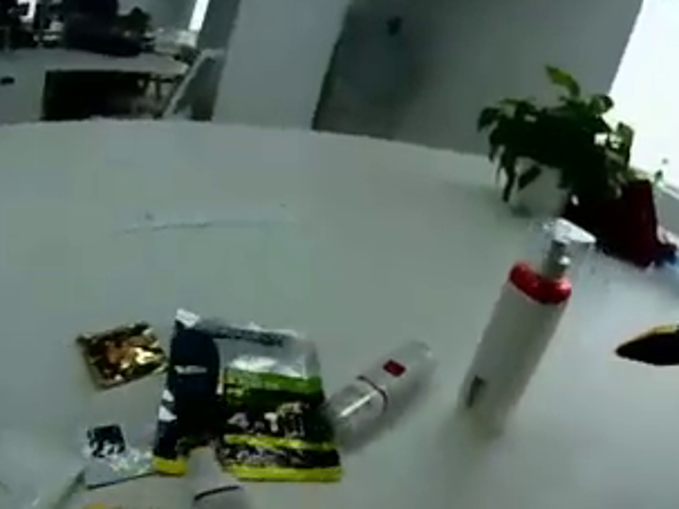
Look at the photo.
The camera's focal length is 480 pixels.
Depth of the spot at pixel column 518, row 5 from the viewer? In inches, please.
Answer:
About 100.7 inches.
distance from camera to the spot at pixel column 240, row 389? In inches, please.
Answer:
About 12.6 inches.
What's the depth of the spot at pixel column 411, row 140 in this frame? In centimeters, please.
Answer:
About 328.3 centimeters.
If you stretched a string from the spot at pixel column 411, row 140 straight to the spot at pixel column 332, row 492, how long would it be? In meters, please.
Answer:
About 3.208 meters.
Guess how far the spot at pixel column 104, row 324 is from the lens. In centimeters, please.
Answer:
About 35.6 centimeters.
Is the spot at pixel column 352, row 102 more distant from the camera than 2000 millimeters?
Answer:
Yep.
